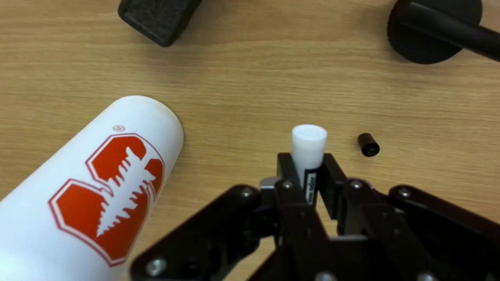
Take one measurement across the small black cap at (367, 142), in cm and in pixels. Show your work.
True size ≈ 2.7 cm
Edges: (363, 133), (373, 156)
Size in the image = √((373 - 363)² + (156 - 133)²) = 25 px
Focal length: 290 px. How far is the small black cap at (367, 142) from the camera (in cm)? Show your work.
Distance from the camera = focal length · true size / size in the image = 290 · 2.7 / 25 = 31.3 cm
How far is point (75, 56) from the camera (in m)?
0.28
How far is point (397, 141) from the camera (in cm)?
31.6
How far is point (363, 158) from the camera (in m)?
0.33
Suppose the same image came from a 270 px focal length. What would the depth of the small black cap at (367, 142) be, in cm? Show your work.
Distance from the camera = focal length · true size / size in the image = 270 · 2.7 / 25 = 29.2 cm
